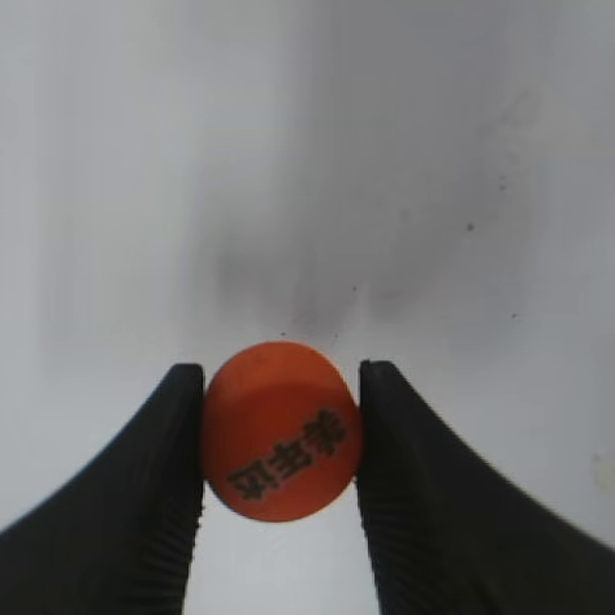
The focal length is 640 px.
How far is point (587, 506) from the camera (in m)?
0.145
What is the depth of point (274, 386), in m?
0.106
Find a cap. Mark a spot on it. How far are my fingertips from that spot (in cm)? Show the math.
Where the fingertips would meet: at (284, 412), depth ~ 12.1 cm
Cap: at (281, 433), depth ~ 10.6 cm
Forward = object depth - fingertip depth = 10.6 - 12.1 = -1.5 cm
Right of the fingertips ~ 0.0 cm
Down from the fingertips ~ 0.0 cm
Straight-line distance = sqrt(forward**2 + right**2 + down**2) = sqrt((-1.5)**2 + 0.0**2 + 0.0**2) = 1.5 cm
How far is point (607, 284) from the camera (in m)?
0.136
